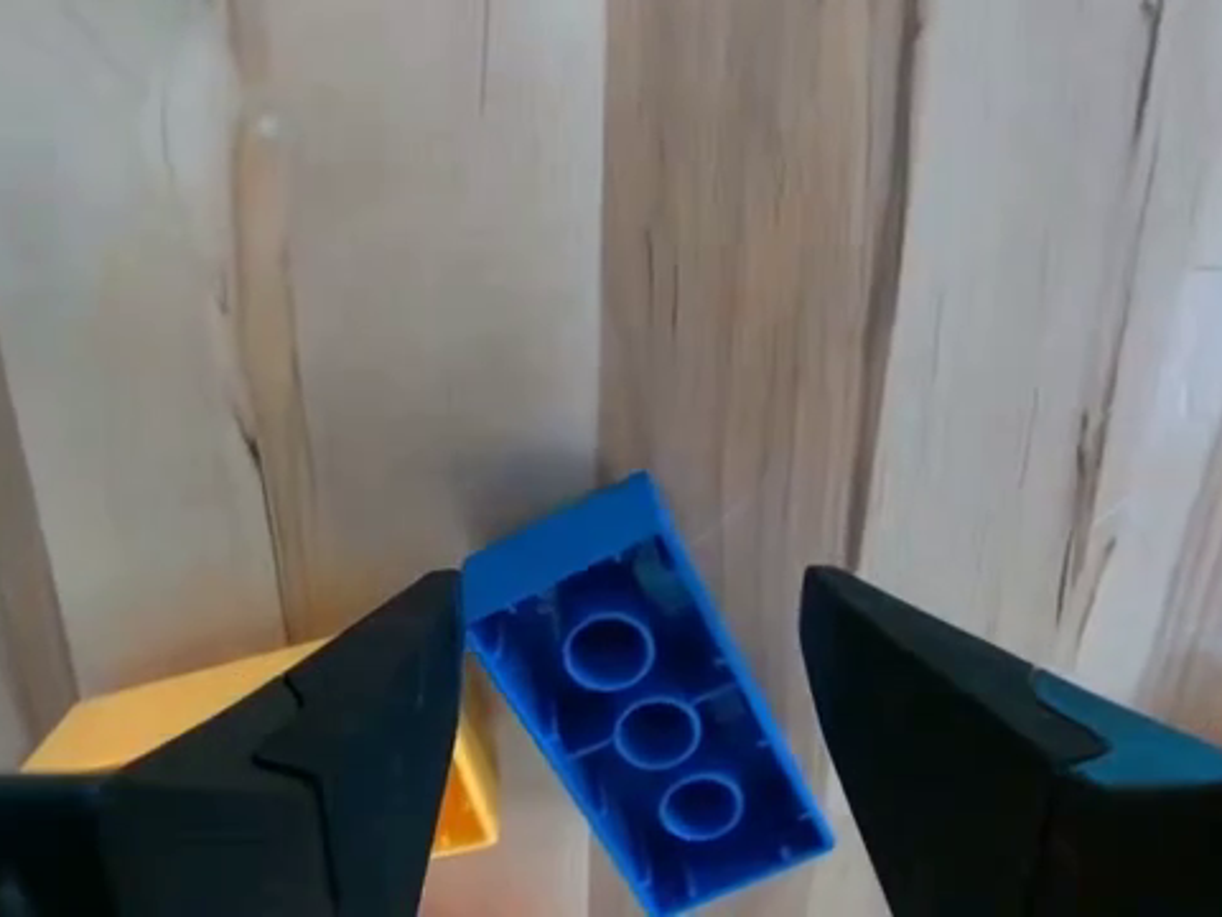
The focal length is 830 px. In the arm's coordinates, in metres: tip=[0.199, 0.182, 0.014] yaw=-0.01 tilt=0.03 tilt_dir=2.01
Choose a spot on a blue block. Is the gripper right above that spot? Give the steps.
Blue block: pixel (653, 694)
Going straight down, the gripper lands at: (635, 567)
Offset right in the image ~ 0.003 m
Offset up in the image ~ -0.018 m
Image right, in the arm's axes = (cos(yaw), sin(yaw)) = (cos(-0.01), sin(-0.01)) = (1.000, -0.010)
Image up, in the arm's axes = (-sin(yaw), cos(yaw)) = (0.010, 1.000)
Move = offset right * image right + offset up * image up = 0.003 * (1.000, -0.010) + (-0.018) * (0.010, 1.000) = (0.003, -0.018) m
Target = tip + move = (0.199, 0.182) + (0.003, -0.018) = (0.202, 0.164) m
Distance to move = sqrt(0.003**2 + (-0.018)**2) = 0.018 m
Lined up (within 0.02 m)? 0.018 < 0.02, so yes
